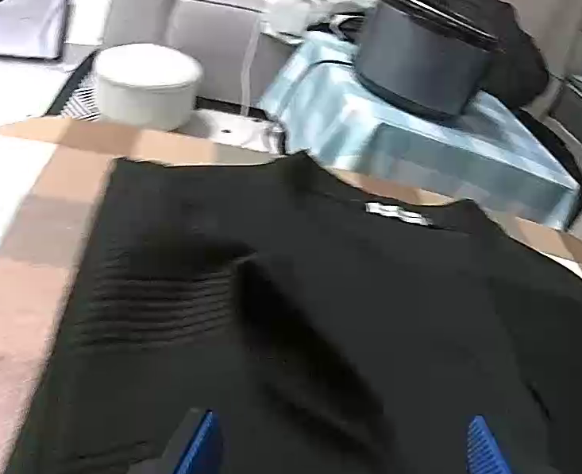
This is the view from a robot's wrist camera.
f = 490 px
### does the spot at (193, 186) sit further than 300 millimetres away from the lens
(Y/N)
Y

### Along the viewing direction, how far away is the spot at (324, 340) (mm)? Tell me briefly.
The depth is 283 millimetres.

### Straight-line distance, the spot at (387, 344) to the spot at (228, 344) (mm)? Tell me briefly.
My estimate is 103 millimetres.

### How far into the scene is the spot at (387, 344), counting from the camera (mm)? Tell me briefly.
Roughly 299 millimetres.

